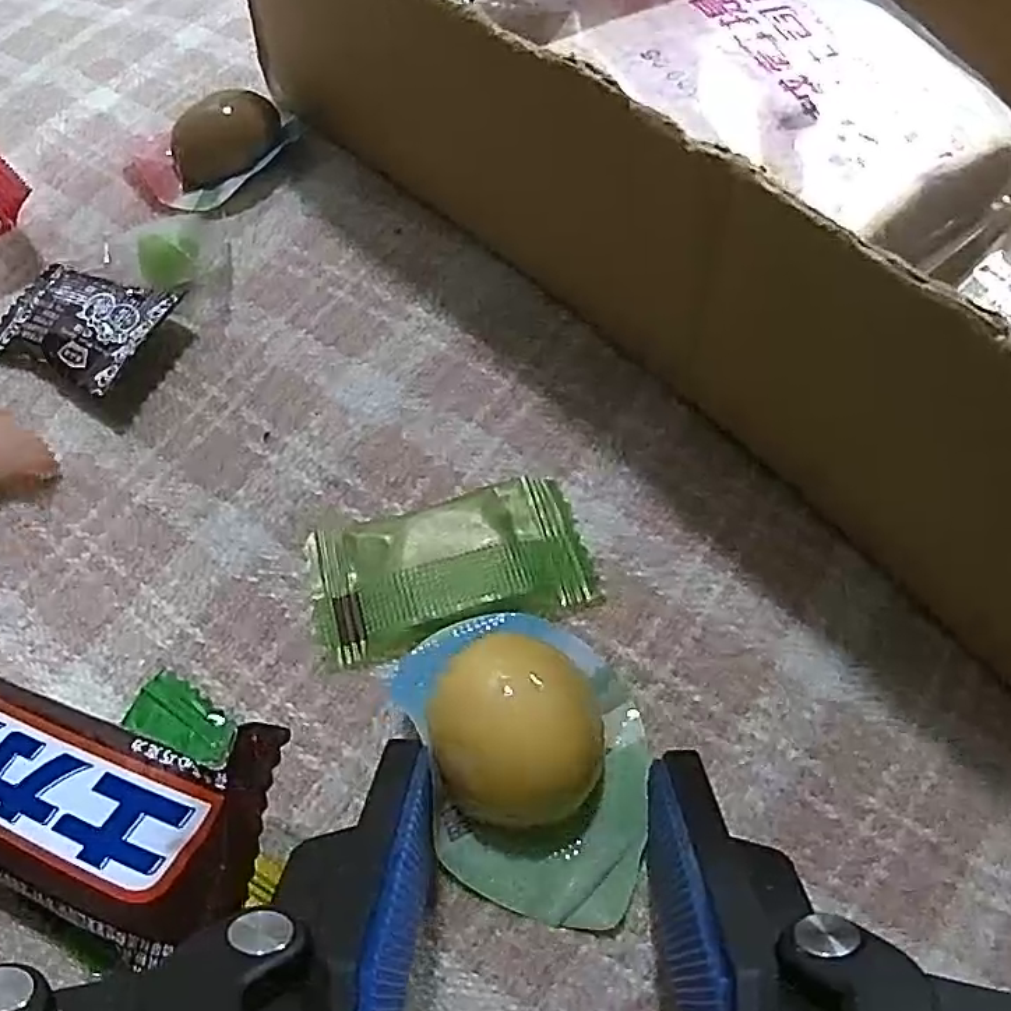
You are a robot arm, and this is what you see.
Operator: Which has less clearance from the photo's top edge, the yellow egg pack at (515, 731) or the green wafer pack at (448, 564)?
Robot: The green wafer pack
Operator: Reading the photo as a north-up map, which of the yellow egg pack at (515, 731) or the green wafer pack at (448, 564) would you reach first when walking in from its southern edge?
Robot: The yellow egg pack
